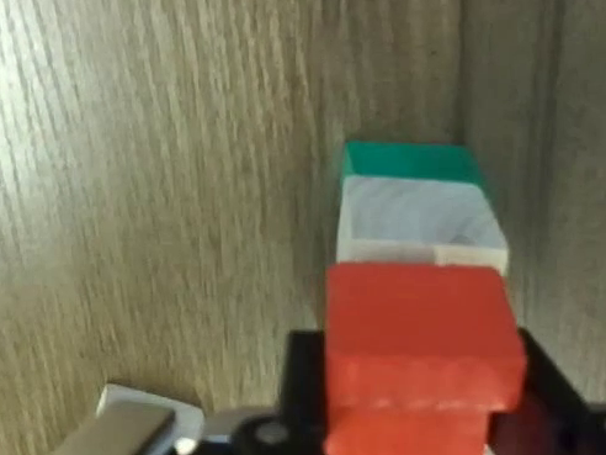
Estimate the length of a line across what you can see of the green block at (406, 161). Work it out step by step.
Real size: about 3.1 cm
Opposite edges: (344, 156), (478, 168)
Apparent size = sqrt((478 - 344)^2 + (168 - 156)^2) = 135 px
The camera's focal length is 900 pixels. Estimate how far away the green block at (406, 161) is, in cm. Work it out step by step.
Depth = focal length * real size / apparent size = 900 * 3.1 / 135 = 20.7 cm
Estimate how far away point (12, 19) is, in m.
0.201
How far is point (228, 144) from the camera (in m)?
0.218
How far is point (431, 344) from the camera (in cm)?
14.4
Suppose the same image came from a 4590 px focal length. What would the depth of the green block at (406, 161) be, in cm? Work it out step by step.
Depth = focal length * real size / apparent size = 4590 * 3.1 / 135 = 105.4 cm
